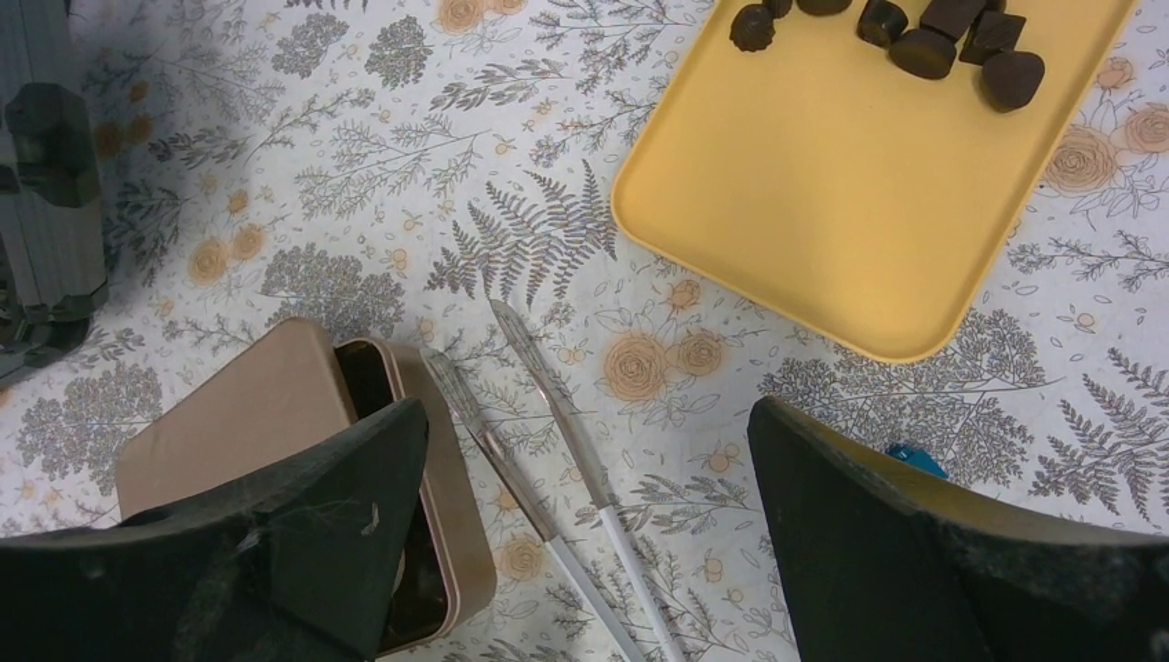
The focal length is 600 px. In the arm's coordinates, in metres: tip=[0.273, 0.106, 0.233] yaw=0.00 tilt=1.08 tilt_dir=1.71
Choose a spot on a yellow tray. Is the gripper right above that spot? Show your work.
Yellow tray: pixel (826, 179)
Spot straight below the gripper: (687, 435)
Gap right in the image ≈ 0.092 m
Gap up in the image ≈ 0.155 m
Image right, in the arm's axes = (cos(yaw), sin(yaw)) = (cos(0.00), sin(0.00)) = (1.000, 0.000)
Image up, in the arm's axes = (-sin(yaw), cos(yaw)) = (0.000, 1.000)
Move = gap right × image right + gap up × image up = 0.092 × (1.000, 0.000) + 0.155 × (0.000, 1.000) = (0.092, 0.155) m
Target = tip + move = (0.273, 0.106) + (0.092, 0.155) = (0.365, 0.261) m
Length of the move = √(0.092² + 0.155²) = 0.180 m
Lined up (within 0.02 m)? 0.180 ≥ 0.02, so no
